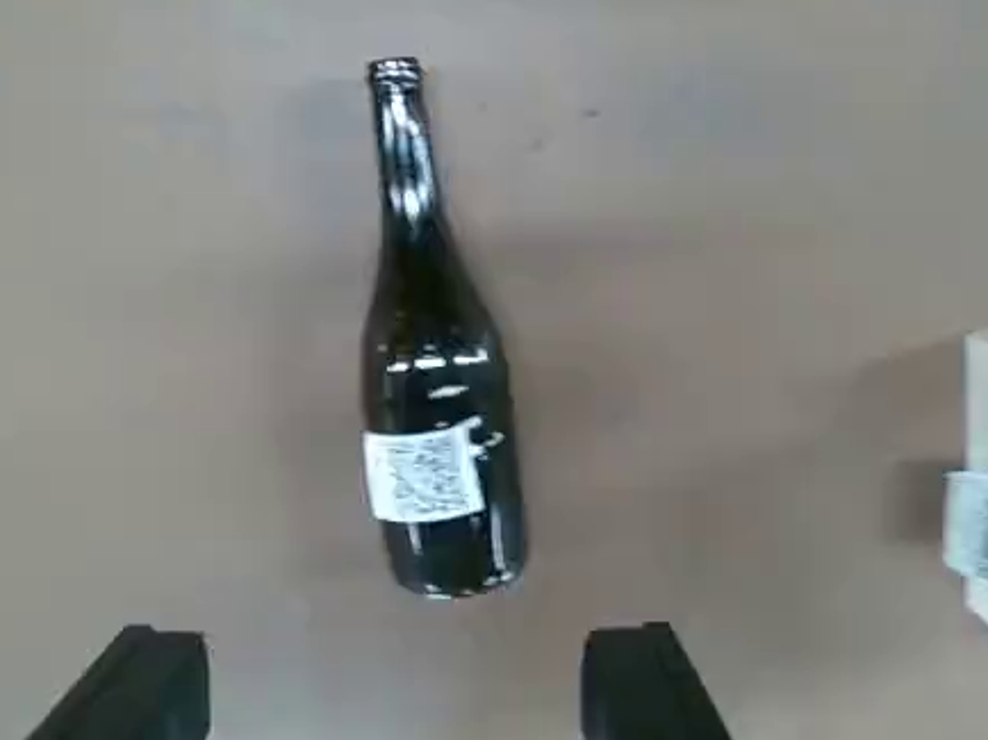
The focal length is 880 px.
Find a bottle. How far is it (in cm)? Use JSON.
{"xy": [433, 390], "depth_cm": 47.2}
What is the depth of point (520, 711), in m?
0.613
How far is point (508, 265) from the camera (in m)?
0.527
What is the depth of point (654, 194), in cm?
52.0
